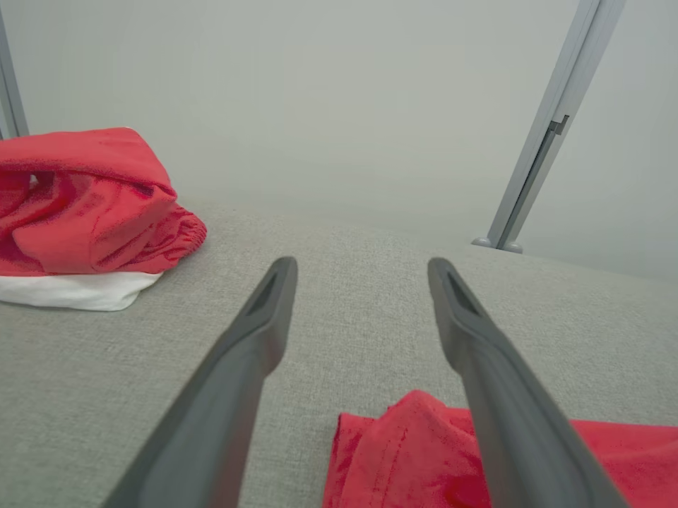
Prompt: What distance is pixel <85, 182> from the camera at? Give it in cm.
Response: 23.7 cm

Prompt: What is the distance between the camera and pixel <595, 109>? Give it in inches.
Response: 21.4 in

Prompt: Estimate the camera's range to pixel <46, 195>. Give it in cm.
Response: 24.5 cm

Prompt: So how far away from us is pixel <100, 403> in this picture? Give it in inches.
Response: 7.6 in

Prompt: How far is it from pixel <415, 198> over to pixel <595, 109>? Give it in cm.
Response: 35.2 cm

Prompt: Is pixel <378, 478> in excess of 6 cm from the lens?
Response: yes

